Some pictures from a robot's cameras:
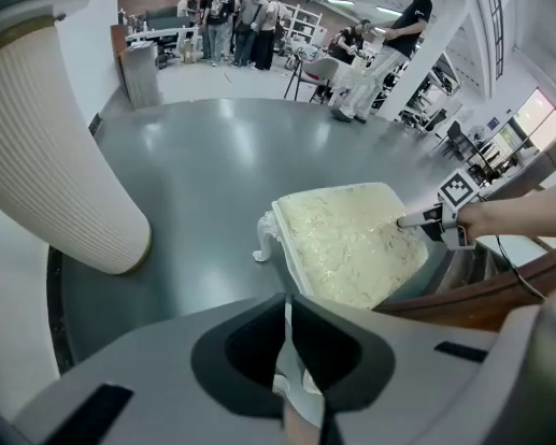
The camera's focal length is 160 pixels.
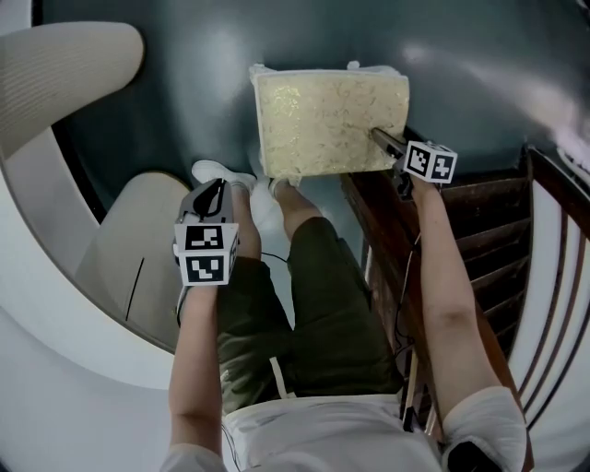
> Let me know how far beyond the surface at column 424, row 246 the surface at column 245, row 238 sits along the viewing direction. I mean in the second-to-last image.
33.3 cm
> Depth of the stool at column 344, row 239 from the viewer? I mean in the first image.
28.4 cm
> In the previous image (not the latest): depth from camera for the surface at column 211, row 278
55.7 cm
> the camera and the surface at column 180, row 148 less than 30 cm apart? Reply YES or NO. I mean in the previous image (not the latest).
NO
